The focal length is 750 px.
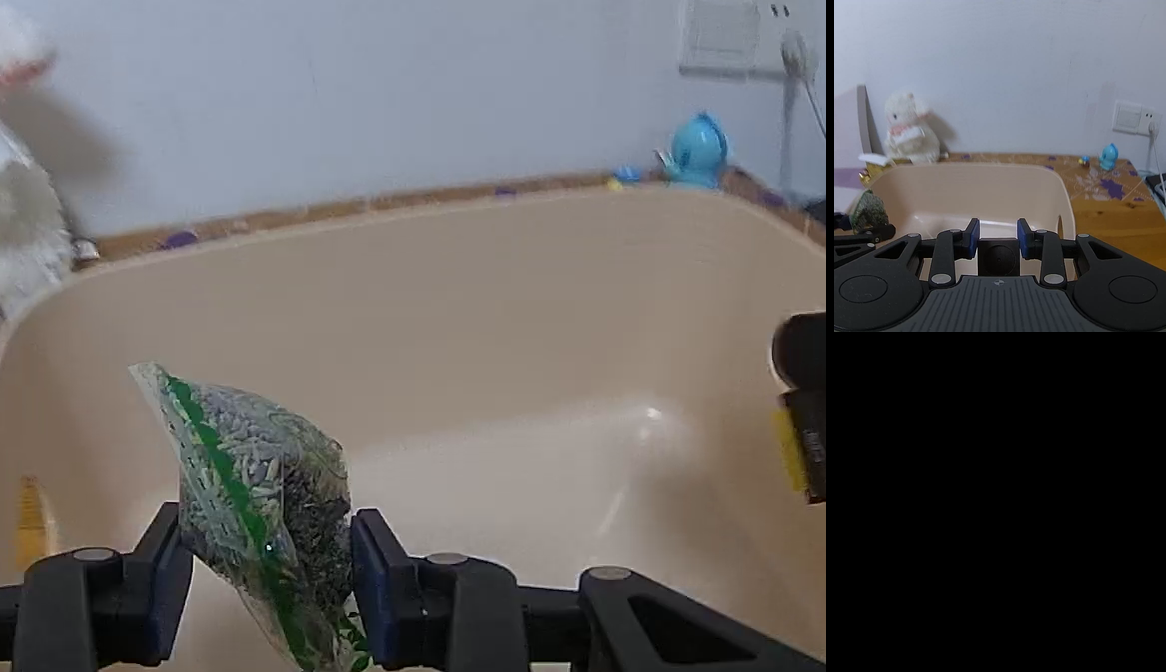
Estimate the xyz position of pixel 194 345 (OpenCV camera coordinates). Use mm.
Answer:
(-80, 3, 267)

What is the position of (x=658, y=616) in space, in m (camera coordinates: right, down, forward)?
(0.034, 0.037, 0.092)

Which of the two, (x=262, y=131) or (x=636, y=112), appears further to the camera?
(x=636, y=112)

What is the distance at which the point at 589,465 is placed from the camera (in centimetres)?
33.3

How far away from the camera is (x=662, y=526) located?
0.307 metres

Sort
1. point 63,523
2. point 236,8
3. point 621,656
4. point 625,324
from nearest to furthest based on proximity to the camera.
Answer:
point 621,656, point 63,523, point 625,324, point 236,8

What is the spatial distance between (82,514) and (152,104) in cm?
32.4

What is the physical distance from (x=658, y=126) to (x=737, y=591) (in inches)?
17.99

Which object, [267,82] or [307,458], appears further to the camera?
[267,82]

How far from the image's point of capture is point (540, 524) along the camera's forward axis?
30.7 centimetres

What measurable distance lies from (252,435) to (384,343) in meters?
0.168

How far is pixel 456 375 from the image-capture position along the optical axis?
319mm

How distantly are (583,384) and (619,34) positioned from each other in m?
0.354

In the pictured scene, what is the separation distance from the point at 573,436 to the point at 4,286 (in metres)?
0.310

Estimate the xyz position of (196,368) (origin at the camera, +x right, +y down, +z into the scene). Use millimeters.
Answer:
(-81, 12, 273)

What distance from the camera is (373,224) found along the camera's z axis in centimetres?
27.1

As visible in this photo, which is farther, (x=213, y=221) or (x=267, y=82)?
(x=213, y=221)

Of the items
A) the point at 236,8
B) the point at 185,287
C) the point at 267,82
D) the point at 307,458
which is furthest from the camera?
the point at 267,82

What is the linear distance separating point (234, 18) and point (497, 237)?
0.936 feet

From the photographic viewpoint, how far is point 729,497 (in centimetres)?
31.5

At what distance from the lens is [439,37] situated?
0.517 m

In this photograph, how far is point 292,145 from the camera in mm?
526

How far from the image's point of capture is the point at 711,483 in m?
0.324
